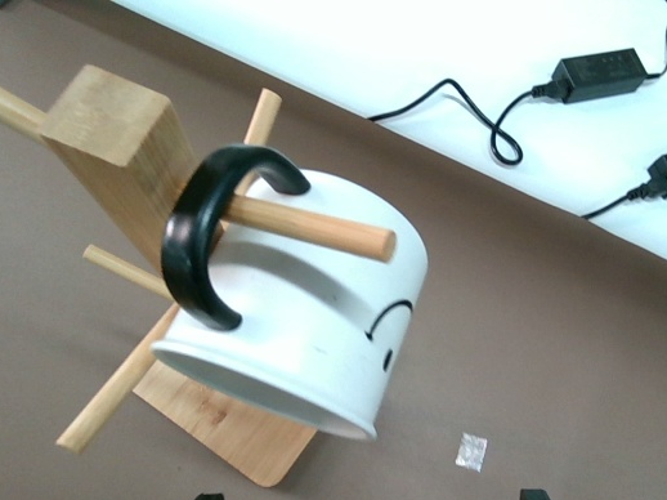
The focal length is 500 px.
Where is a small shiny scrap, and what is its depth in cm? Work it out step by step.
Pixel: (470, 451)
Opposite edges: (467, 468), (476, 436)
Size in the image = √((476 - 467)² + (468 - 436)²) = 33 px
True size ≈ 3.0 cm
Depth = focal length · true size / size in the image = 500 · 3.0 / 33 = 45.5 cm
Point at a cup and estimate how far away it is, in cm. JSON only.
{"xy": [314, 324], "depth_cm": 17.1}
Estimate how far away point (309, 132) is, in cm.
53.1
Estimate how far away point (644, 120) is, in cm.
62.7
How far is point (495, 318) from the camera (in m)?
0.498
